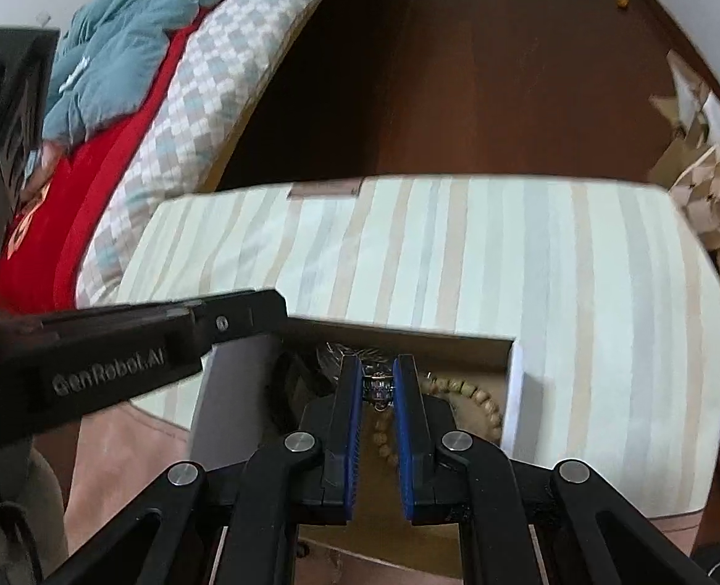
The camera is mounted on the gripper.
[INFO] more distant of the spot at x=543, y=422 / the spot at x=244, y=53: spot at x=244, y=53
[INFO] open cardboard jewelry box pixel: x=512, y=394
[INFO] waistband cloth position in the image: not in the image
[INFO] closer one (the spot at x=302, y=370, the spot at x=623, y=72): spot at x=302, y=370
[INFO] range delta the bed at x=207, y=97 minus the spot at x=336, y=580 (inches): 11.7
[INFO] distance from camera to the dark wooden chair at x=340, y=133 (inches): no dark wooden chair visible
